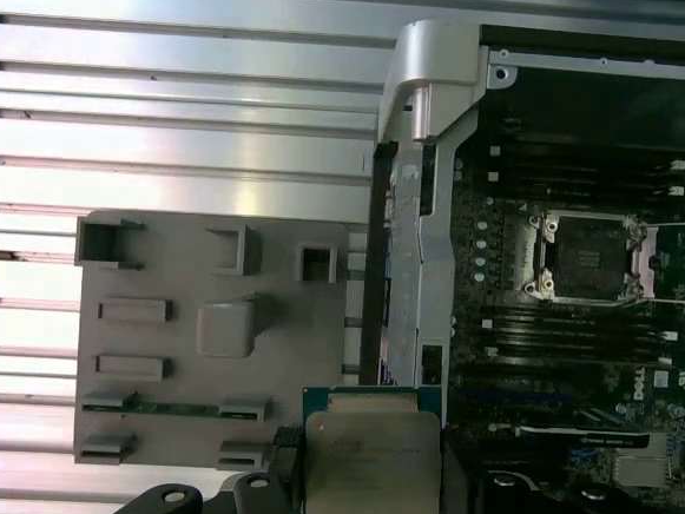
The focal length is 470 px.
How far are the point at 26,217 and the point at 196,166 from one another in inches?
5.88

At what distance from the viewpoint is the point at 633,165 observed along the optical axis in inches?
14.95

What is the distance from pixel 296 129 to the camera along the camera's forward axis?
39.8cm

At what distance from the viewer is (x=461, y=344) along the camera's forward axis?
14.75 inches

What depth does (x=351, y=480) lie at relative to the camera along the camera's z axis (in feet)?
0.46

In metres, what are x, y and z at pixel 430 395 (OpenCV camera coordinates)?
(0.029, 0.045, 0.151)

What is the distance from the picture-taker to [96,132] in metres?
0.39

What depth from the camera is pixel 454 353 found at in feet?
1.23

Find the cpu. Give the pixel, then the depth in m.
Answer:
(371, 467), 0.141 m

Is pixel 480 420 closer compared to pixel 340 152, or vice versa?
pixel 480 420

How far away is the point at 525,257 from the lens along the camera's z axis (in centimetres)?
37.7

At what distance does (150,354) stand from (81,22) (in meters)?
0.29

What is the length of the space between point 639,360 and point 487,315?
5.20 inches

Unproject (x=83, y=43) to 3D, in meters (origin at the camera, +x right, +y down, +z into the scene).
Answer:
(-0.220, -0.181, 0.397)

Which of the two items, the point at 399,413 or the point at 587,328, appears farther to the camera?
the point at 587,328

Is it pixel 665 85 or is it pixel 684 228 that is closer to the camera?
pixel 665 85

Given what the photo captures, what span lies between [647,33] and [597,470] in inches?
14.84

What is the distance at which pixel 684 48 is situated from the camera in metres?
0.23
